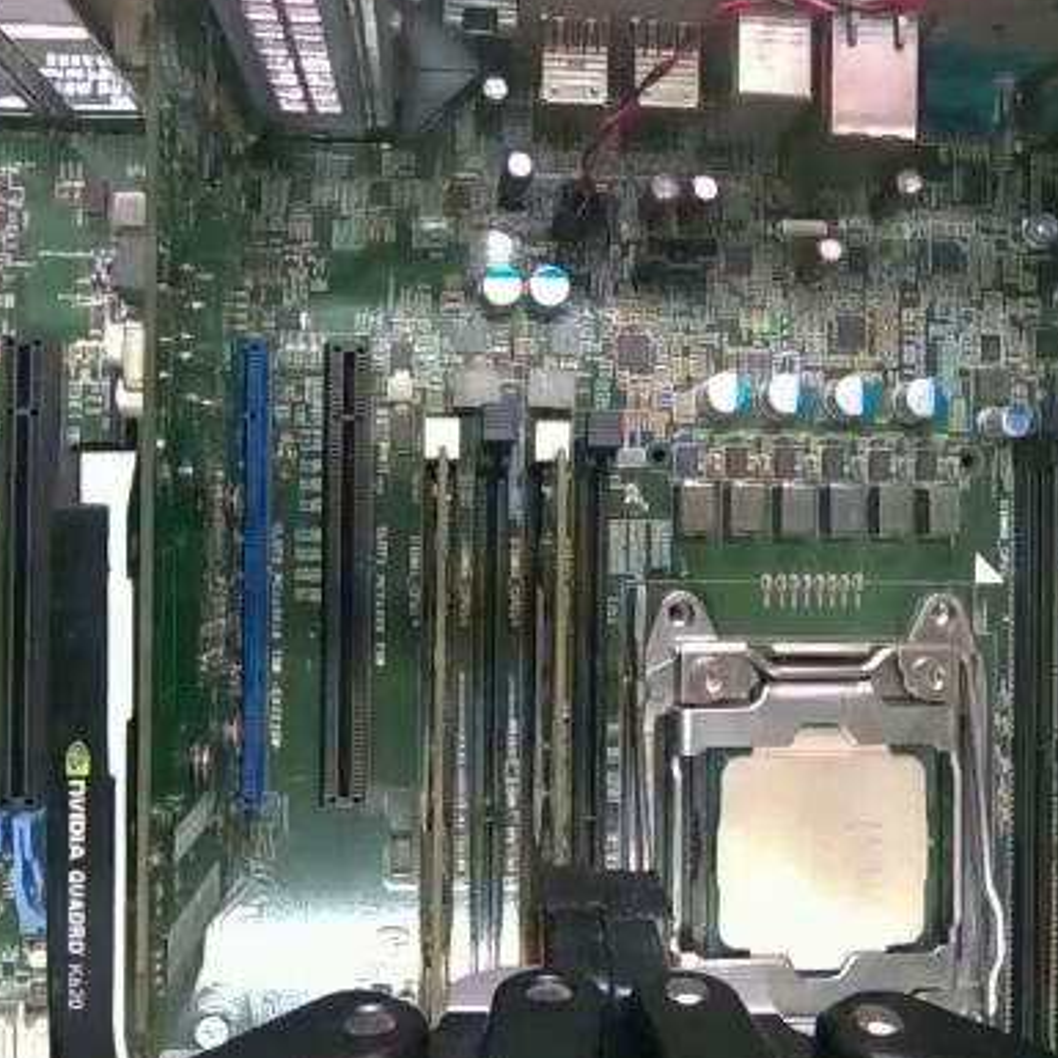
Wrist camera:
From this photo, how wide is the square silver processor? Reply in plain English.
A grasp on the square silver processor requires a jaw opening of about 4.3 cm.
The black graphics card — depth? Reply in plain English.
The distance between the lens and the black graphics card is 14.7 cm.
